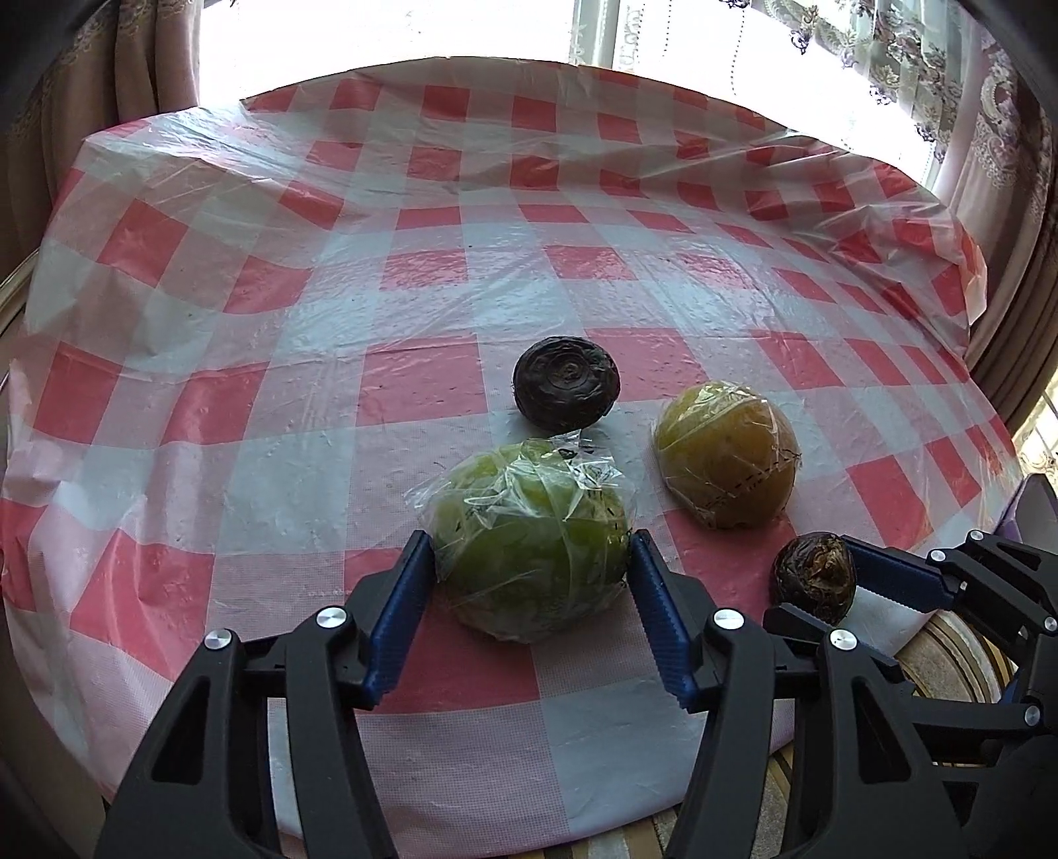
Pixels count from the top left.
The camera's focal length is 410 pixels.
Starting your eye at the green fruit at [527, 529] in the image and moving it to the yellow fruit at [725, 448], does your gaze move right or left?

Right.

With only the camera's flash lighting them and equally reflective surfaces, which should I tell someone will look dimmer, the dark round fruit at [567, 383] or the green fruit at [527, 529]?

The dark round fruit.

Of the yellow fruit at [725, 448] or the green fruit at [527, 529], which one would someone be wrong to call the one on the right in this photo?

The green fruit.

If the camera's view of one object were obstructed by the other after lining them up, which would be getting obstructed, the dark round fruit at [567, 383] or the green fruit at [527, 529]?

The dark round fruit.

